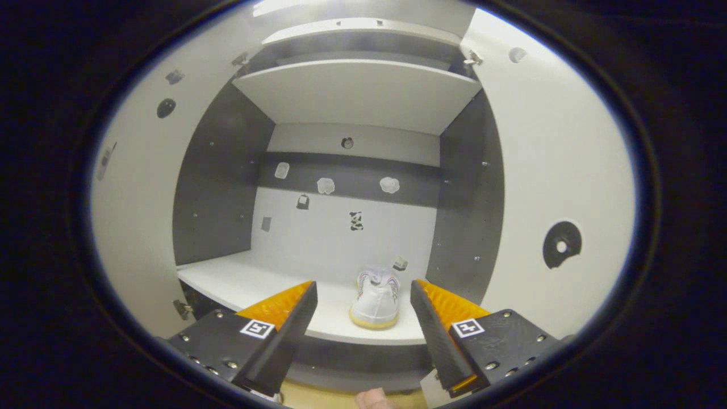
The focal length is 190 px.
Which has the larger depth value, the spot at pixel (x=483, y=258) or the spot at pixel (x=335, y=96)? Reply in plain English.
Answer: It's the spot at pixel (x=335, y=96).
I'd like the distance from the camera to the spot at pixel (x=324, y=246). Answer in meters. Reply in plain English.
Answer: The camera is 0.448m from the spot at pixel (x=324, y=246).
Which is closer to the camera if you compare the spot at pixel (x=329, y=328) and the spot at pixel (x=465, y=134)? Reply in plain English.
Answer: Going with the spot at pixel (x=329, y=328).
